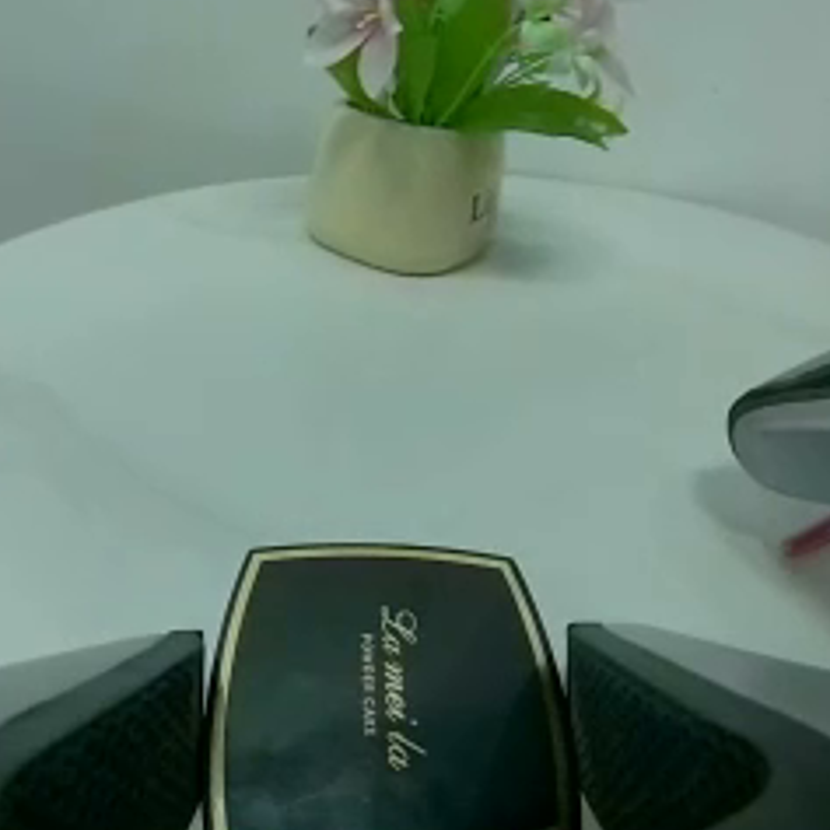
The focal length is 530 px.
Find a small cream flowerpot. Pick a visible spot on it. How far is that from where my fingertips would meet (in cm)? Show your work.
Where the fingertips would meet: at (413, 621), depth ≈ 11.0 cm
Small cream flowerpot: at (397, 194), depth ≈ 25.7 cm
Forward = object depth − fingertip depth = 25.7 − 11.0 = 14.7 cm
Right of the fingertips ≈ 0.2 cm
Down from the fingertips ≈ -14.6 cm
Total distance = √(forward² + right² + down²) = √(14.7² + 0.2² + (-14.6)²) = 20.7 cm
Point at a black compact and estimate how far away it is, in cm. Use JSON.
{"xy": [390, 737], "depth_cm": 8.7}
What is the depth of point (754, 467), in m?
0.147
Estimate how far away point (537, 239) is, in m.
0.355
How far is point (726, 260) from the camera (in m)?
0.396
